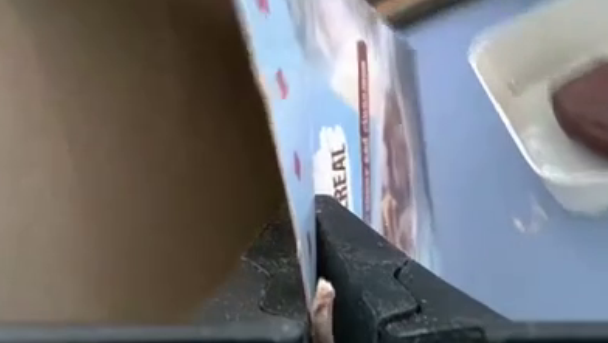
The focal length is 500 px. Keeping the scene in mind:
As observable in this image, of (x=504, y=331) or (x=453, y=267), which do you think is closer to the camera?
(x=504, y=331)

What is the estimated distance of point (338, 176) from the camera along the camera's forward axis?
11.4 centimetres

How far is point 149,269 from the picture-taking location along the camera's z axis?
15.1 cm

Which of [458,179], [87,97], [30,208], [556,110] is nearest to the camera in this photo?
[30,208]

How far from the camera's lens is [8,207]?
0.373 ft

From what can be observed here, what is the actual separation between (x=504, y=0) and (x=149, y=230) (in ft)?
1.513

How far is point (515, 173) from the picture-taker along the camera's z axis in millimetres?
421

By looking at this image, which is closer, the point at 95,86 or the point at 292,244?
the point at 292,244

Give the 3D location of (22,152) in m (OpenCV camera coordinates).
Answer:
(-0.070, -0.005, 0.119)

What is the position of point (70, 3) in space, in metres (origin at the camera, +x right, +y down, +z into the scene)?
(-0.067, -0.048, 0.136)

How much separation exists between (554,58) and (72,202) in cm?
39.5

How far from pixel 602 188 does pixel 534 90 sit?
114 mm

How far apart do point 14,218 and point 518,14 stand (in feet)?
1.587

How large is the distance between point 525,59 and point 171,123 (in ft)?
1.072

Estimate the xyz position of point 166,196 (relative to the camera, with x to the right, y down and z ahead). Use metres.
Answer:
(-0.045, 0.008, 0.163)

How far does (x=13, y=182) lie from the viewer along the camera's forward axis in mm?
116

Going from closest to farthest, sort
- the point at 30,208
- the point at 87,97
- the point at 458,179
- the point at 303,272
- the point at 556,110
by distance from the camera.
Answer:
the point at 303,272
the point at 30,208
the point at 87,97
the point at 556,110
the point at 458,179

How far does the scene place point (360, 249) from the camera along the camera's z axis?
0.079 meters

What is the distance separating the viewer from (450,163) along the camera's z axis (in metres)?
0.454

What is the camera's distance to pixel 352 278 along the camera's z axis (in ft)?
0.236

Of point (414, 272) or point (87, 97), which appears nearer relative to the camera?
point (414, 272)

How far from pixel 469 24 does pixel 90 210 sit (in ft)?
1.512

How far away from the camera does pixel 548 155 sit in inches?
15.85
